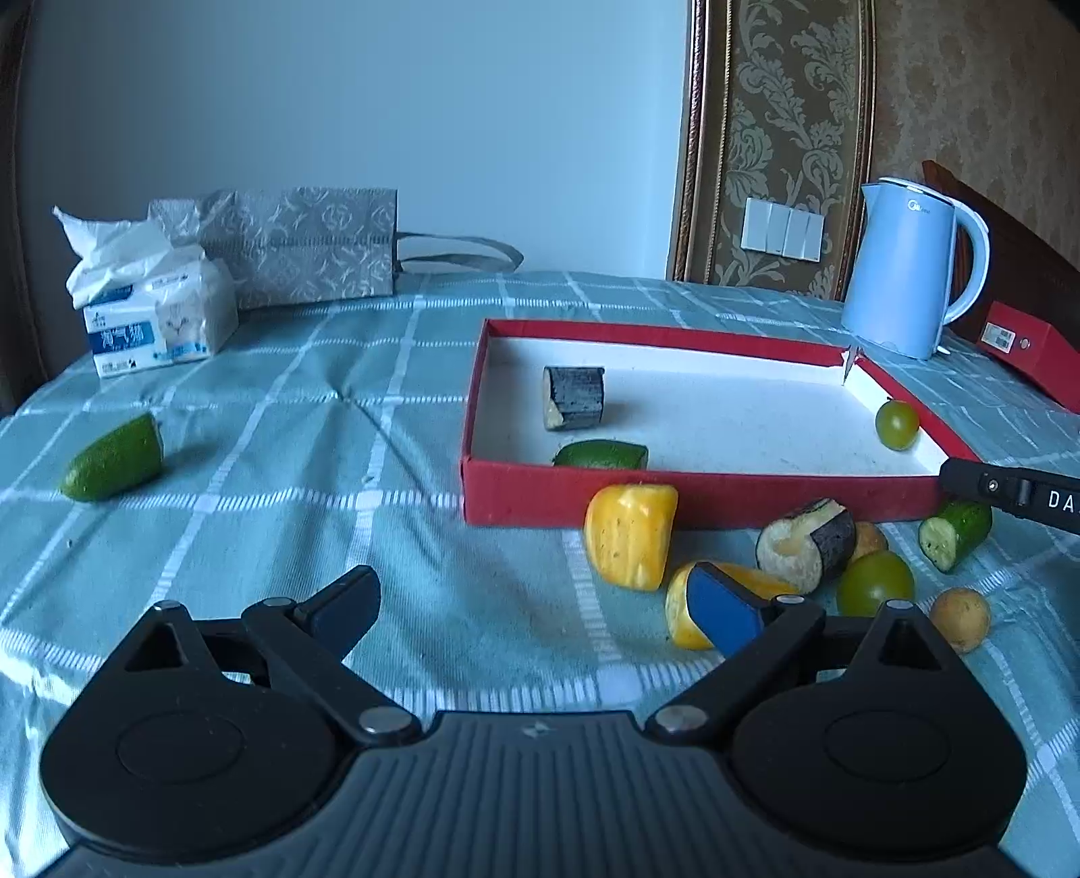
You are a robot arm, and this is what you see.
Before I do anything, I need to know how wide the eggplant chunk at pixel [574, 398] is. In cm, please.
Roughly 3.2 cm.
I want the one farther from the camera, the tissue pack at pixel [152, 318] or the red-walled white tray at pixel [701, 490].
The tissue pack.
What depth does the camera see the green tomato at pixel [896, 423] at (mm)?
Roughly 284 mm.
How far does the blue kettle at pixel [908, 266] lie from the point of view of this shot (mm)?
Roughly 488 mm.
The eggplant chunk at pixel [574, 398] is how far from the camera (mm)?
Roughly 268 mm.
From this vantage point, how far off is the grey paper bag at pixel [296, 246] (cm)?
Roughly 45.5 cm.
